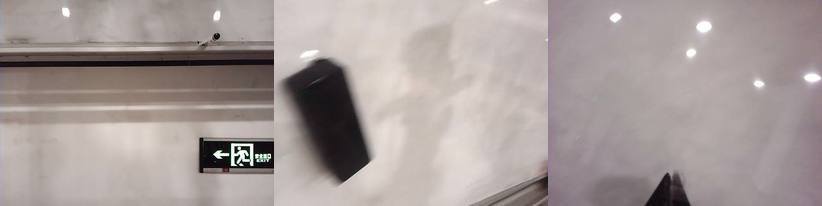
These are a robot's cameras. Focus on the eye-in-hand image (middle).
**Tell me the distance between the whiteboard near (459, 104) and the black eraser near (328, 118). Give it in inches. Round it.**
About 10in.

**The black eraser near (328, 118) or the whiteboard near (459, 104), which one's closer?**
The black eraser.

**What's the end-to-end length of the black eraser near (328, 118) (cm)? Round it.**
About 12cm.

